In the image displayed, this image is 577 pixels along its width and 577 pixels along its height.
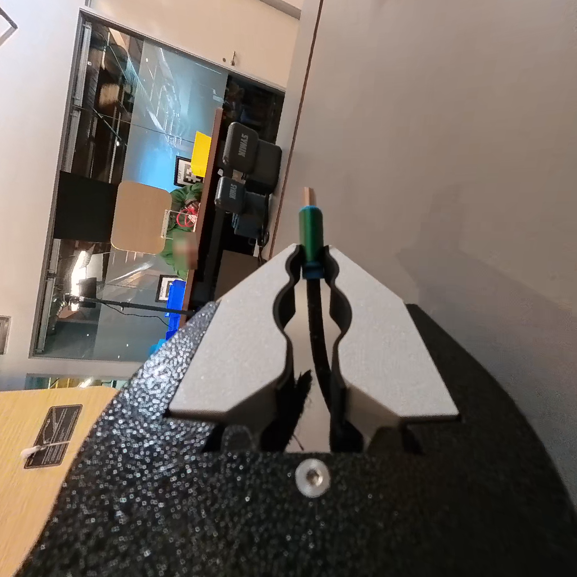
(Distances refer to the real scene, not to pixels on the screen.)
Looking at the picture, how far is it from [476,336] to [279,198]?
38.3cm

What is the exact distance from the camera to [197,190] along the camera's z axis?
2.149 m

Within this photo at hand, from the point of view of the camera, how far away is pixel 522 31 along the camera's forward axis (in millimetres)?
91

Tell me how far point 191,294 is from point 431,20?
164.4 centimetres

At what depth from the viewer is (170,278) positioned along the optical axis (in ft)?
8.532

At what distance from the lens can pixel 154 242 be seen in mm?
1564

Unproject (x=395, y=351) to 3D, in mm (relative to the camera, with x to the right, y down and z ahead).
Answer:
(29, 17, 77)

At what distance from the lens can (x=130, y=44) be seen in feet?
10.628

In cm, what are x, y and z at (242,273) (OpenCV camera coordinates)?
(-8.0, -2.9, 53.0)

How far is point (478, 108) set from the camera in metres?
0.104

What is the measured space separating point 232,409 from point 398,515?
3.7 cm

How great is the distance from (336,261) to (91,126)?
4.248 metres

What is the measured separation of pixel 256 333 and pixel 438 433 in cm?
5.1

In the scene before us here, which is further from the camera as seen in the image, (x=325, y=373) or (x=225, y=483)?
(x=325, y=373)

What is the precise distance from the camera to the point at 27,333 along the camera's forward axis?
343.9 cm

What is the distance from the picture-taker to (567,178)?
0.238ft

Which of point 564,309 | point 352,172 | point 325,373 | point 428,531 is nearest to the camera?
point 428,531

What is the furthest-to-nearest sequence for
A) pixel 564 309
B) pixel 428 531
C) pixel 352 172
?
pixel 352 172, pixel 564 309, pixel 428 531

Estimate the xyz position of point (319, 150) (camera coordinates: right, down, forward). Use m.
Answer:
(0.033, -0.141, 0.289)

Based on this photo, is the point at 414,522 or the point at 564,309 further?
the point at 564,309

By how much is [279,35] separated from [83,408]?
4.613 metres

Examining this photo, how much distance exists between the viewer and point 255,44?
3.514 meters
